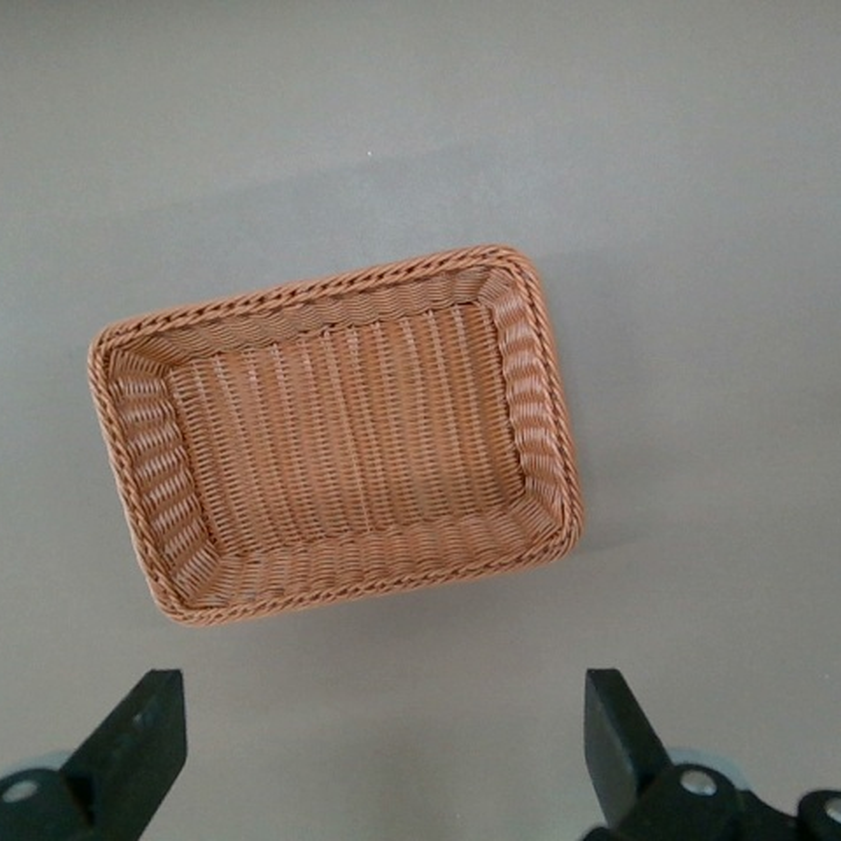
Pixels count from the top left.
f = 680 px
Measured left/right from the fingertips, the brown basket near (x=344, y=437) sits sixty-one millimetres left.
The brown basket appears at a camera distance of five hundred sixty-two millimetres.
